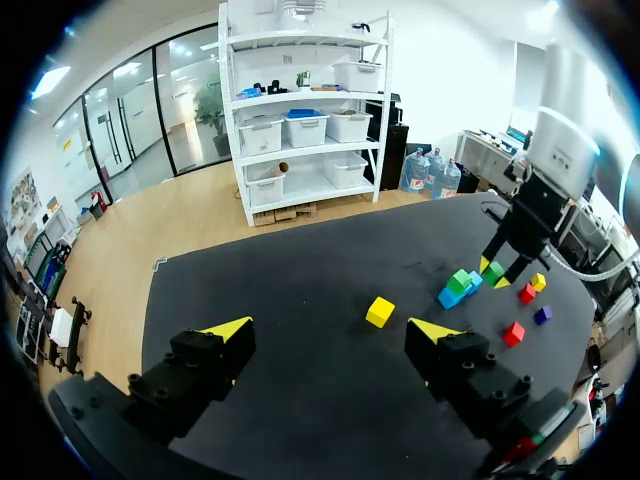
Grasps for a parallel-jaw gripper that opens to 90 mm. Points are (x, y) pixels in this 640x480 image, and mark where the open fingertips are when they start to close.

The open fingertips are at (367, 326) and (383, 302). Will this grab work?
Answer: Yes

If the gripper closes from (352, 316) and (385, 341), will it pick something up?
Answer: No

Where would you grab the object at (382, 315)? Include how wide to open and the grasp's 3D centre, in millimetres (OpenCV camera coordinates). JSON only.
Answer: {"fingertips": [[364, 307], [392, 323]], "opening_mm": 52, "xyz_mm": [76, 109, 305]}

